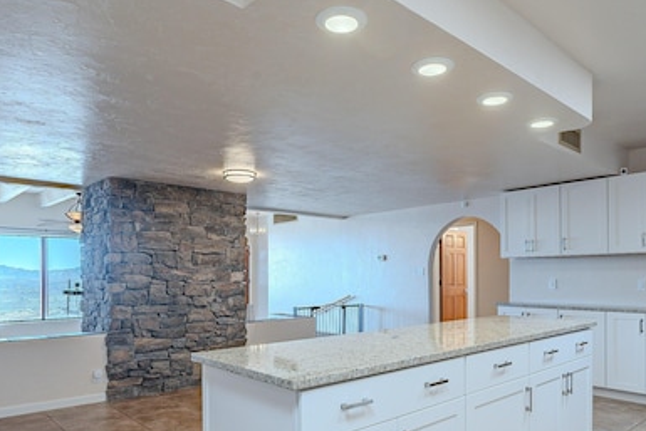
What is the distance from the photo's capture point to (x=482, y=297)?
8076mm

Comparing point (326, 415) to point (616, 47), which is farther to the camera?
point (616, 47)

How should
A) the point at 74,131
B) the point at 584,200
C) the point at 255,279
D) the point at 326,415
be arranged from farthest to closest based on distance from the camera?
the point at 255,279 > the point at 584,200 > the point at 74,131 > the point at 326,415

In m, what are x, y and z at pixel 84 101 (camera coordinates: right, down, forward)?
(-1.34, -0.63, 2.90)

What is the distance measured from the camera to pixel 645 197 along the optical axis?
4.53 m

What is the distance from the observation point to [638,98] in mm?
3426

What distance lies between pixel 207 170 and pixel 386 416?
342 centimetres

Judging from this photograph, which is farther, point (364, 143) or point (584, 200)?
point (584, 200)

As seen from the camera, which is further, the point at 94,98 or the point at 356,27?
the point at 94,98

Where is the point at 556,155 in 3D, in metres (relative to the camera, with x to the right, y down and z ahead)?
(1.96, -0.49, 4.10)

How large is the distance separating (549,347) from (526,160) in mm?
2073

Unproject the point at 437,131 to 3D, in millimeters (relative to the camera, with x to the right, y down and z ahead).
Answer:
(805, -573, 3480)

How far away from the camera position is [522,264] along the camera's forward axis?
5.75 m

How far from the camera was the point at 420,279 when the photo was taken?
7.21m

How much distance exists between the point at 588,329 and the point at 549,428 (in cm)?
81

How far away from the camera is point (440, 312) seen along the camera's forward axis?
25.4 ft

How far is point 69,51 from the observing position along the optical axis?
226 cm

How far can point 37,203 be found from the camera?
9.01 m

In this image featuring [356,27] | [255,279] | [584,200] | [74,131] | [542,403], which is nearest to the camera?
[356,27]

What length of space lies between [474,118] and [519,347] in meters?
1.46

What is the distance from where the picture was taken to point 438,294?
24.6ft

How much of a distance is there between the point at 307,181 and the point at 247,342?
7.12 feet

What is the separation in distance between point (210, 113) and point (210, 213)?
268 cm
